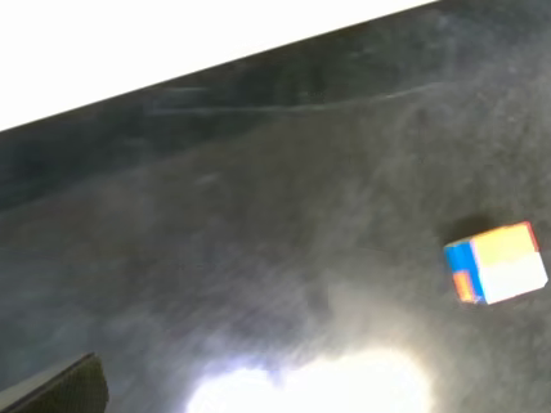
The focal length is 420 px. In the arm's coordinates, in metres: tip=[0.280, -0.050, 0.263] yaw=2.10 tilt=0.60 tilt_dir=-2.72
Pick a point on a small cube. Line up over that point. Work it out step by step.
Small cube: pixel (497, 263)
Spot straight below the gripper: (286, 301)
Gap right in the image ≈ 0.168 m
Gap up in the image ≈ 0.035 m
Image right, in the arm's axes = (cos(yaw), sin(yaw)) = (cos(2.10), sin(2.10)) = (-0.505, 0.863)
Image up, in the arm's axes = (-sin(yaw), cos(yaw)) = (-0.863, -0.505)
Move = gap right * image right + gap up * image up = 0.168 * (-0.505, 0.863) + 0.035 * (-0.863, -0.505) = (-0.115, 0.127) m
Target = tip + move = (0.280, -0.050) + (-0.115, 0.127) = (0.165, 0.077) m
Distance to move = sqrt((-0.115)^2 + 0.127^2) = 0.171 m
Already lined up (within 0.02 m)? 0.171 >= 0.02, so no
